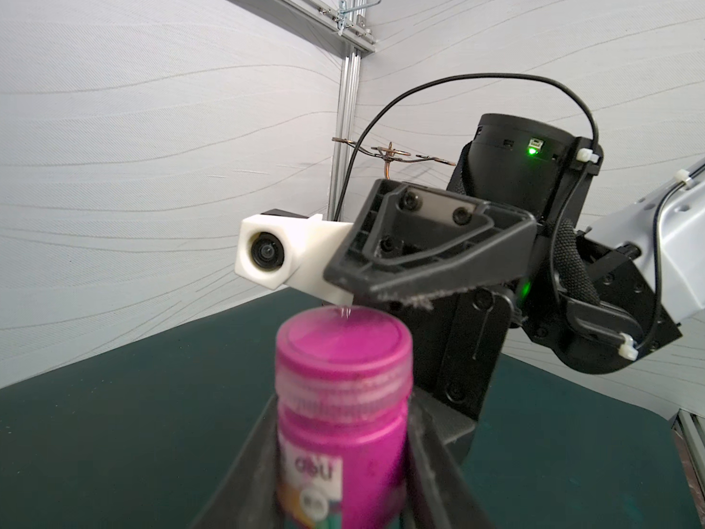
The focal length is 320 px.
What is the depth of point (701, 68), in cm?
46.1
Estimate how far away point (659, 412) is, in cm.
53.0
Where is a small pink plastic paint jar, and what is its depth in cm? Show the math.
Location: (344, 348)
Opposite edges: (278, 417), (406, 417)
Size in the image = 406 - 278 = 128 px
True size ≈ 3.1 cm
Distance from the camera = focal length × true size / size in the image = 320 × 3.1 / 128 = 7.8 cm
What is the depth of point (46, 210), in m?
0.41
